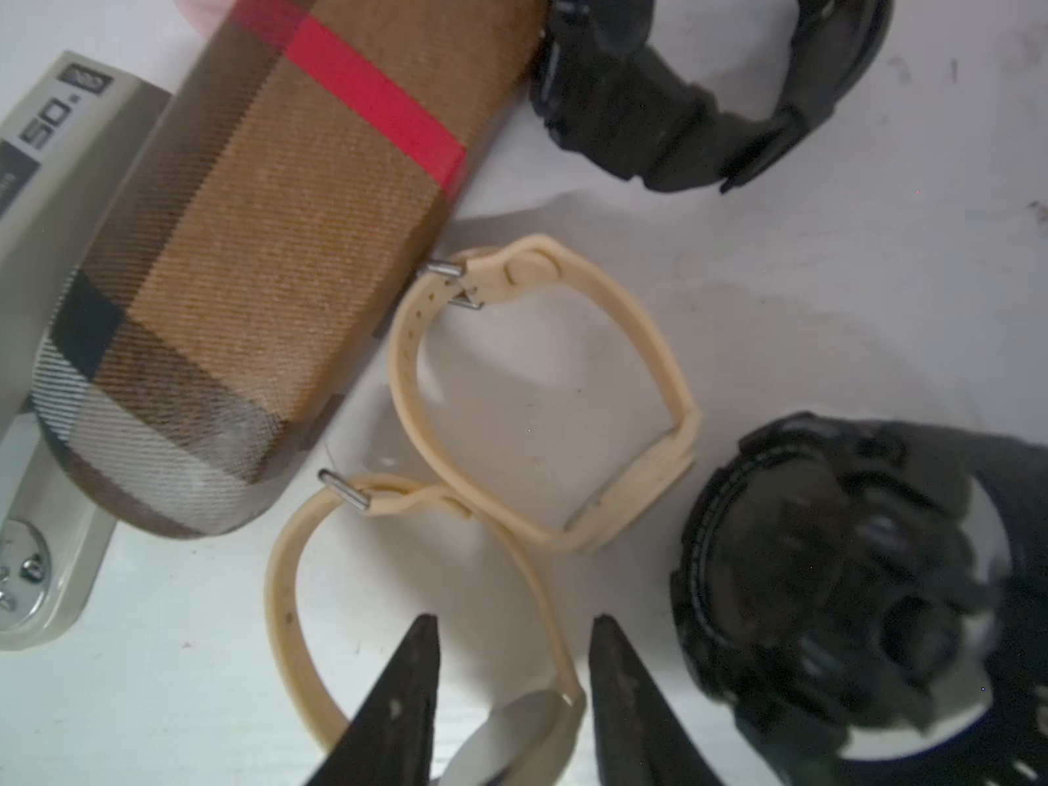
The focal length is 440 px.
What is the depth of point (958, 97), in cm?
11.0
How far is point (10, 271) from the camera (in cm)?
9.3
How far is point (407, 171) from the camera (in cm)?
9.4
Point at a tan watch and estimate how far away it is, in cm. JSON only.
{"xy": [479, 280], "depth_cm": 10.8}
